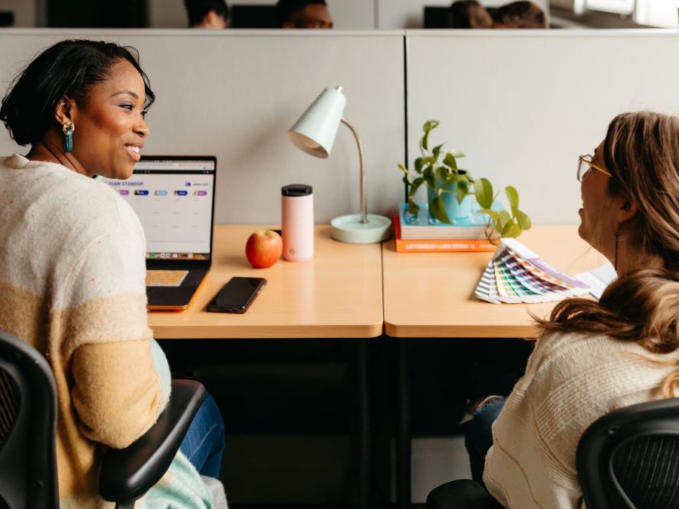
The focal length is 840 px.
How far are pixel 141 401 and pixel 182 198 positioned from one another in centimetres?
83

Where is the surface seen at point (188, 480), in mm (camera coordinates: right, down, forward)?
(-221, 330, 1234)

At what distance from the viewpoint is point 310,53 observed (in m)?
2.11

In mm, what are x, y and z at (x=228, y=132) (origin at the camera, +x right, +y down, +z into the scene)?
(-283, -311, 2150)

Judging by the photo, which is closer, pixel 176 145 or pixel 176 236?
pixel 176 236

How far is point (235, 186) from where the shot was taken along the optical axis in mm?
2167

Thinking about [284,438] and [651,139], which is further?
[284,438]

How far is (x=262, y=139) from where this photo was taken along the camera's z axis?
214cm

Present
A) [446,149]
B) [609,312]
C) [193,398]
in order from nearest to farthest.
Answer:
1. [609,312]
2. [193,398]
3. [446,149]

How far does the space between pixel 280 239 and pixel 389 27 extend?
10.3ft

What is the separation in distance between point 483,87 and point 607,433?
4.69 feet

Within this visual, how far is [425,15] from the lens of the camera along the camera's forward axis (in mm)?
4678

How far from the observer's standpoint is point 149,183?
72.4 inches

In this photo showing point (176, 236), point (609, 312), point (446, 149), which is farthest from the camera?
point (446, 149)

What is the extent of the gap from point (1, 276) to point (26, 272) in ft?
0.13

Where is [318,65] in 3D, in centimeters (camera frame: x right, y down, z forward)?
(-5, -47, 211)

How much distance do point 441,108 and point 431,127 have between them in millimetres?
105

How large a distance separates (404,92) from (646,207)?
1.19 m

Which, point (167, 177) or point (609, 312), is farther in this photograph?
point (167, 177)

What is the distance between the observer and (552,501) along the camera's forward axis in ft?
3.09

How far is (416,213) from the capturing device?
6.63ft

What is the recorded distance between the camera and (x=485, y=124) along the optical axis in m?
2.12

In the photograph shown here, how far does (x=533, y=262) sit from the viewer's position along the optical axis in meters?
1.68
